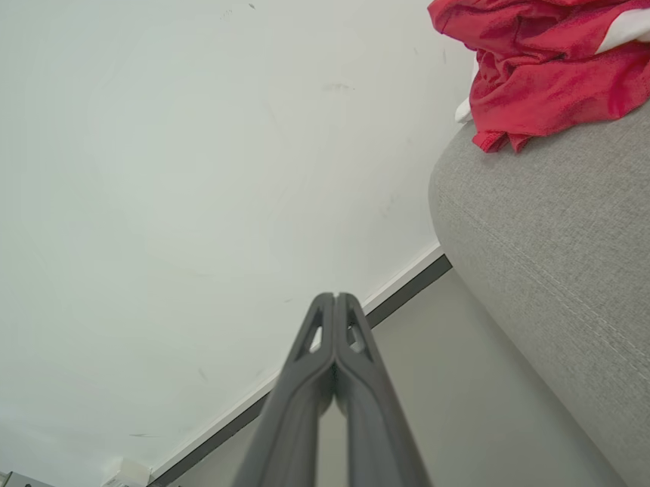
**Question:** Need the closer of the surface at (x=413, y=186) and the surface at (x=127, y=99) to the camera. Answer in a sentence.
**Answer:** The nearer to the camera, of the surface at (x=413, y=186) and the surface at (x=127, y=99), is the surface at (x=127, y=99).

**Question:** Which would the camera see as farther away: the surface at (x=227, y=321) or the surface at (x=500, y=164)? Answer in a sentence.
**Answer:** Of the surface at (x=227, y=321) and the surface at (x=500, y=164), the more distant from the viewpoint is the surface at (x=227, y=321).

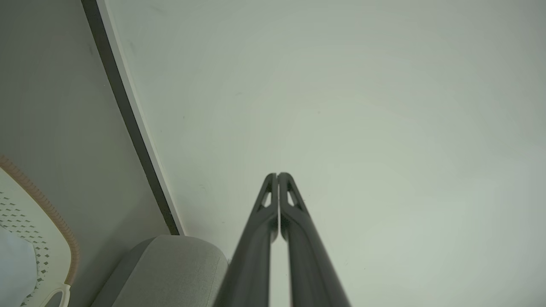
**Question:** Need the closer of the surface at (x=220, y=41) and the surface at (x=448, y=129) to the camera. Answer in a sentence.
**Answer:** The nearer to the camera, of the surface at (x=220, y=41) and the surface at (x=448, y=129), is the surface at (x=220, y=41).

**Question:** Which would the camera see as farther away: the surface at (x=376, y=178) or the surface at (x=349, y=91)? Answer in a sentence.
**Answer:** Of the surface at (x=376, y=178) and the surface at (x=349, y=91), the more distant from the viewpoint is the surface at (x=376, y=178).

